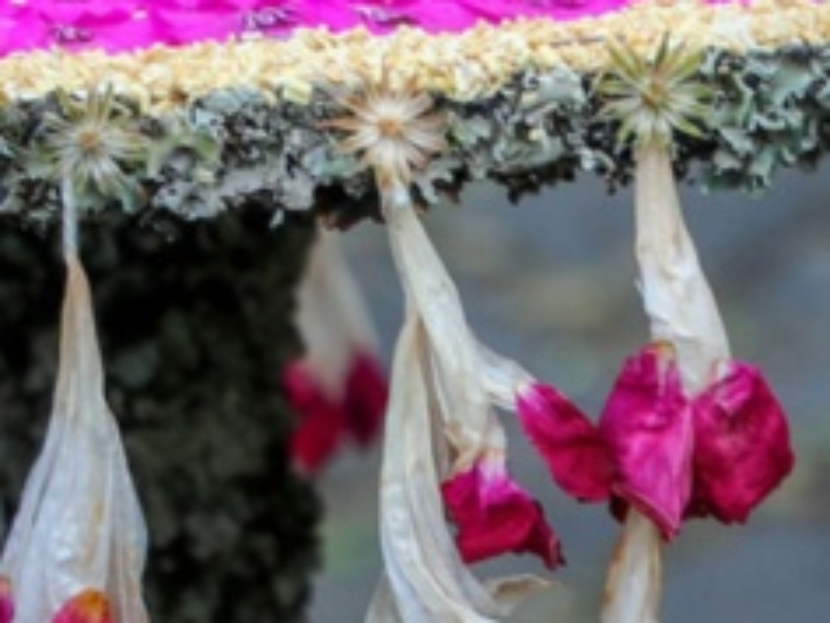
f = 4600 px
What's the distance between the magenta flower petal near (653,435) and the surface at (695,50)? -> approximately 5.3 cm
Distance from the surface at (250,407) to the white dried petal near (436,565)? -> approximately 23.8 cm
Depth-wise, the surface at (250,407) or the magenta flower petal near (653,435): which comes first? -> the magenta flower petal near (653,435)
